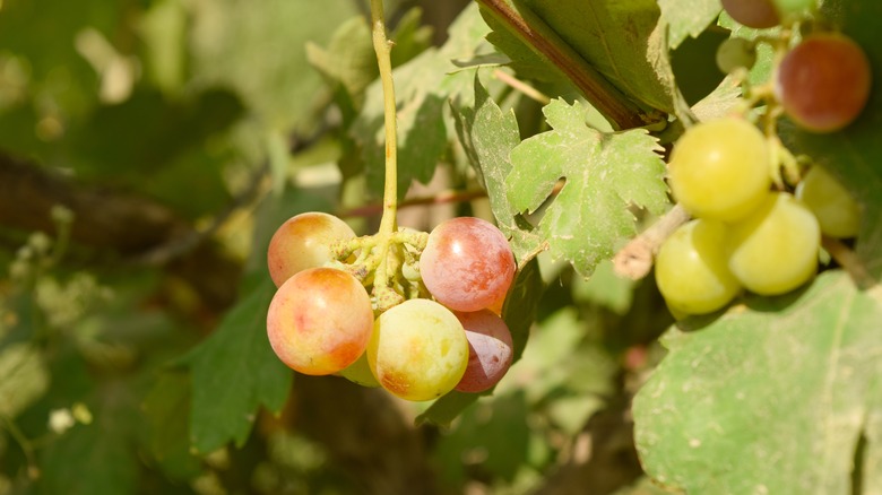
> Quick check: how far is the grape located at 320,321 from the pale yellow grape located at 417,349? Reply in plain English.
As the crow flies, the grape located at 320,321 to the pale yellow grape located at 417,349 is 18 mm.
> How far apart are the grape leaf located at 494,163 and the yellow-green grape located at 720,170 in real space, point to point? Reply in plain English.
The yellow-green grape located at 720,170 lies at a distance from the grape leaf located at 494,163 of about 76 mm.
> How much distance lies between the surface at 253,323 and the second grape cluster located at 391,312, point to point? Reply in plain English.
Measured in 3D, the distance from the surface at 253,323 to the second grape cluster located at 391,312 is 128 mm.
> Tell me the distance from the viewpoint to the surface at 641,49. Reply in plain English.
The camera's distance to the surface at 641,49 comes out to 268 mm.
